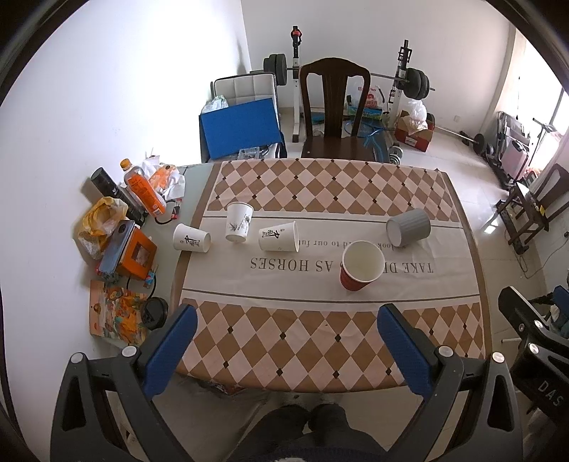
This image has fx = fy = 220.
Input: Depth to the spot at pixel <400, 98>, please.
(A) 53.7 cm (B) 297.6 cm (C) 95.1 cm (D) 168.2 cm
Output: D
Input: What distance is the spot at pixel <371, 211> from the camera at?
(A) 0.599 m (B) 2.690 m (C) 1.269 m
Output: A
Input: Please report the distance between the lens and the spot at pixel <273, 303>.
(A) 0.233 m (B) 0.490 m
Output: B
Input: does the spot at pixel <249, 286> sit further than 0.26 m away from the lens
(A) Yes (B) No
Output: A
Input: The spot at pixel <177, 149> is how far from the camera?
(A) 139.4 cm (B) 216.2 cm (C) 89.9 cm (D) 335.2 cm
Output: C
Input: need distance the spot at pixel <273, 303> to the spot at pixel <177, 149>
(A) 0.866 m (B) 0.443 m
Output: A
